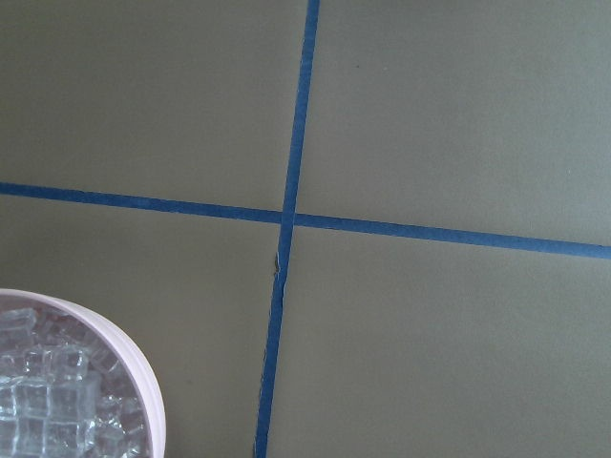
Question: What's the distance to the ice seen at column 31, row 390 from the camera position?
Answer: It's about 29.9 centimetres away.

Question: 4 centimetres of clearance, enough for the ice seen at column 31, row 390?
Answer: yes

